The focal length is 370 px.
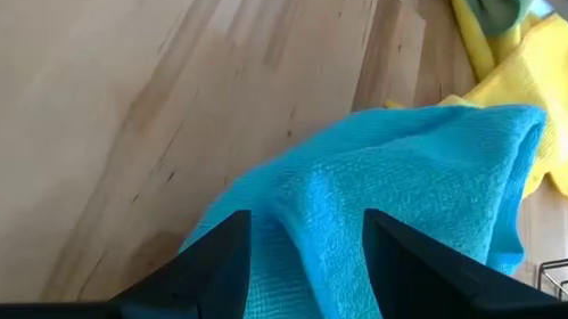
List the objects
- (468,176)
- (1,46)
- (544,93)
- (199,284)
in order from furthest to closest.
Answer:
1. (544,93)
2. (468,176)
3. (1,46)
4. (199,284)

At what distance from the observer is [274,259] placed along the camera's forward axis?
5.18 inches

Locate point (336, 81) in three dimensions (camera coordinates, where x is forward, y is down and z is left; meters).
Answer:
(0.206, -0.043, -0.029)

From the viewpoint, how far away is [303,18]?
205 millimetres

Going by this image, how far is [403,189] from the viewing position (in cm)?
15.2

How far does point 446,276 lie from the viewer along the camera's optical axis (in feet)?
0.219

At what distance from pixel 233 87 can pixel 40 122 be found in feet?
0.257

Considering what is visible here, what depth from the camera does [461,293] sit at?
0.061 m

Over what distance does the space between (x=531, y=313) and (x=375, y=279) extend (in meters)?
0.052

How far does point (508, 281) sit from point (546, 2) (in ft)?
1.494

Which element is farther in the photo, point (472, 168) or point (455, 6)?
point (455, 6)

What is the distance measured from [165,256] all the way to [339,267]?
0.064m

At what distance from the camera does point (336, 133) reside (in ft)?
0.591

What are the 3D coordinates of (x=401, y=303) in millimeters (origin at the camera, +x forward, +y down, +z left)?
(81, 32, -26)

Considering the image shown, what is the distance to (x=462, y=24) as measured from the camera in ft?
0.935

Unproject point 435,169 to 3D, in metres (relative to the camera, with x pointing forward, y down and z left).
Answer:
(0.159, 0.004, -0.065)

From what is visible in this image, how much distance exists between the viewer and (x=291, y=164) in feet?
0.492

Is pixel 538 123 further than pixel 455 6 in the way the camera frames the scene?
No

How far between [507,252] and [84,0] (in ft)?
0.799

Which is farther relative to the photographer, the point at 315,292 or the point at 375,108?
the point at 375,108

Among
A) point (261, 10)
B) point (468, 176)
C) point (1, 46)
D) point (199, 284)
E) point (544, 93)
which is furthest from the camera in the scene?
point (544, 93)

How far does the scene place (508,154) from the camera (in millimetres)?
171

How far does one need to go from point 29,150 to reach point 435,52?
252 mm
